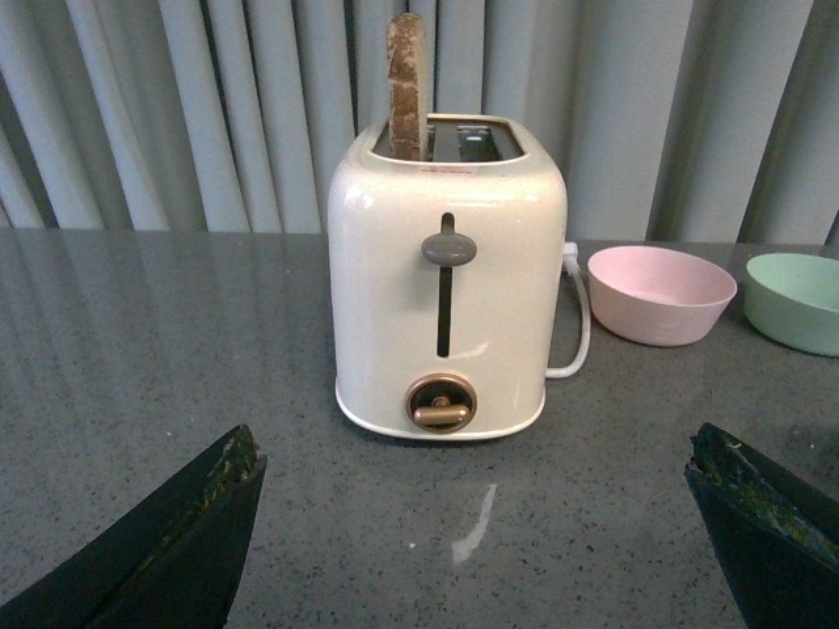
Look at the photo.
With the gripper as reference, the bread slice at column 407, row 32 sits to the left.
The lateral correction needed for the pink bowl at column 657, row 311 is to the right.
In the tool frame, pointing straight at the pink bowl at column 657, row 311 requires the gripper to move down.
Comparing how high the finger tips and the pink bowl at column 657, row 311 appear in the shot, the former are lower.
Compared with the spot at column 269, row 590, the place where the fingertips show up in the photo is higher.
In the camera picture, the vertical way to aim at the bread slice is up.
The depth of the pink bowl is 39 centimeters.
